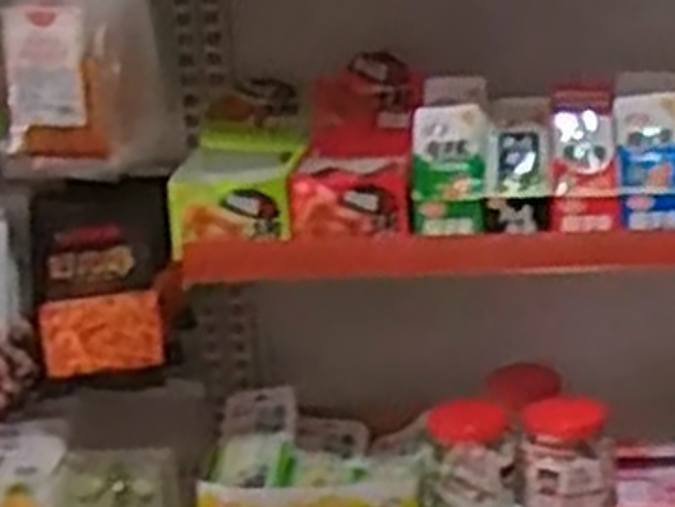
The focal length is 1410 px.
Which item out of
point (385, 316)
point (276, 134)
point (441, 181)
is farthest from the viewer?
point (385, 316)

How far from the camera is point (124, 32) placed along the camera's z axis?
1.436 m

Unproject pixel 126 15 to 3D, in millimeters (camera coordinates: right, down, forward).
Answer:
(-215, -243, 1449)

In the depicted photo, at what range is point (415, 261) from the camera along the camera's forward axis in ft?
4.679

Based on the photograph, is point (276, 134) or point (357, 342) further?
point (357, 342)

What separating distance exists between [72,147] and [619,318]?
720 mm

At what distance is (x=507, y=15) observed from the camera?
64.41 inches

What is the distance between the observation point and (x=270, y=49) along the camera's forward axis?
165.6 centimetres

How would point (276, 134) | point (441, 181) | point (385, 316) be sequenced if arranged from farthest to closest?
point (385, 316), point (276, 134), point (441, 181)

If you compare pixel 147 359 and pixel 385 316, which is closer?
pixel 147 359

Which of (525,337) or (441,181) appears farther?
(525,337)

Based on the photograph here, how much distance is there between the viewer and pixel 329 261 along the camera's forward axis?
143.6cm

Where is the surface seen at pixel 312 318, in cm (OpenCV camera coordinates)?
(-3.1, 8.0, 176.0)

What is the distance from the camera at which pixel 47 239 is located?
5.064ft

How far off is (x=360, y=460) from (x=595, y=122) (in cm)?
47.0

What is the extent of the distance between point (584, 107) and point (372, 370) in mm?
479

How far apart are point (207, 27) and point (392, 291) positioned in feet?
1.309

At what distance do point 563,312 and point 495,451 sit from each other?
29.4cm

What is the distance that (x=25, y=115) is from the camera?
144.8 cm

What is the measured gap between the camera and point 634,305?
5.684ft

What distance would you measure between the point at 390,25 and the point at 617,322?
1.529 ft

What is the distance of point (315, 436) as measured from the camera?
1.631 m

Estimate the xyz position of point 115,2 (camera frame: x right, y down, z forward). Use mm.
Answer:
(-222, -251, 1420)
